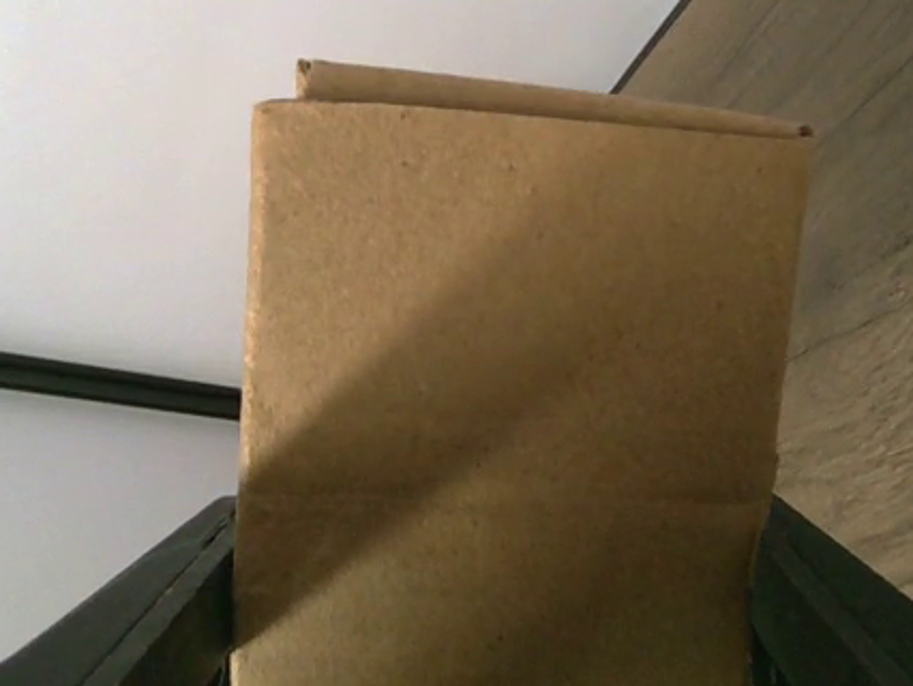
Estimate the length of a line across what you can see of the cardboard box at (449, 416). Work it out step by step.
Actual size ≈ 4.8 cm
Endpoints: (244, 408), (773, 431)
Size in pixels = √((773 − 244)² + (431 − 408)²) = 529 px
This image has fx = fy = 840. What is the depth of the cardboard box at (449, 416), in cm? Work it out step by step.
Distance from the camera = focal length × actual size ÷ size in pixels = 840 × 4.8 ÷ 529 = 7.6 cm
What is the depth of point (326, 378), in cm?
7.4
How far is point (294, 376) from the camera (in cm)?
7.4
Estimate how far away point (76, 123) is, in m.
0.632
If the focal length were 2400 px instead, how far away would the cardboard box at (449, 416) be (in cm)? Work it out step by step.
Distance from the camera = focal length × actual size ÷ size in pixels = 2400 × 4.8 ÷ 529 = 21.8 cm
